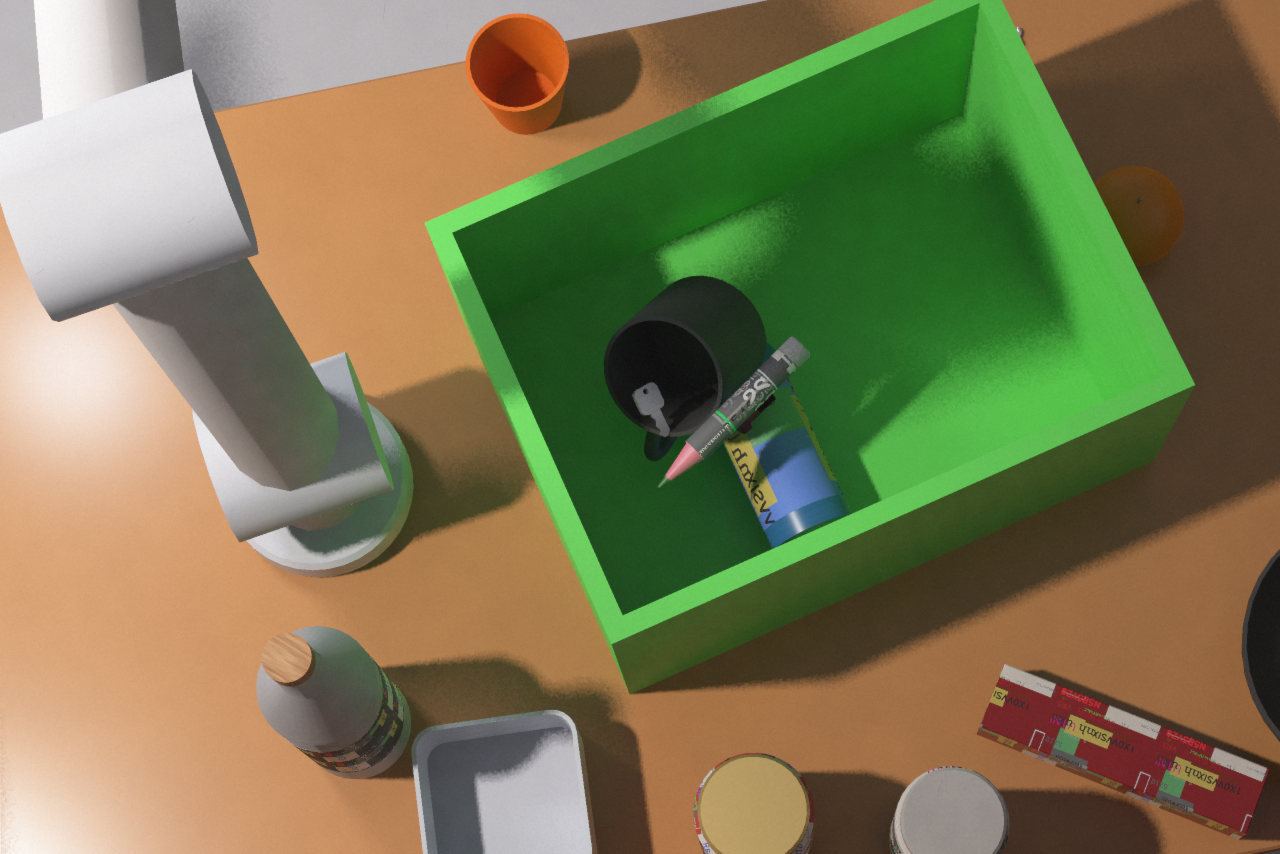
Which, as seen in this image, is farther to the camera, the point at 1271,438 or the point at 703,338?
the point at 1271,438

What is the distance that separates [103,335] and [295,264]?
14.6 centimetres

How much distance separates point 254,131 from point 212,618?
35.8 cm

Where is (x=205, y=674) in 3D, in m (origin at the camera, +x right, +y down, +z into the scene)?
(-0.303, 0.172, 2.108)

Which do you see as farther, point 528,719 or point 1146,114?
point 1146,114

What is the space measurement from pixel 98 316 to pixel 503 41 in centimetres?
35.1

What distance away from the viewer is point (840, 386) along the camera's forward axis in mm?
2130

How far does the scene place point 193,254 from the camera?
1498mm

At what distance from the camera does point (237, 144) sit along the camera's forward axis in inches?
86.44

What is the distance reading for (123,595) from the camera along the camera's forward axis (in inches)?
83.59

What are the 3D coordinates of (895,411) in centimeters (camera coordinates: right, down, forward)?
(17.9, -1.1, 212.4)

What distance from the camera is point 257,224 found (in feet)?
7.155

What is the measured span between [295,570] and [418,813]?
0.203m

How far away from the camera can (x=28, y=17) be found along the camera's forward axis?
9.563 feet

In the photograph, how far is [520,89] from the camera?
2.190 meters

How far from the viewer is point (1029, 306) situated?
213.6 centimetres
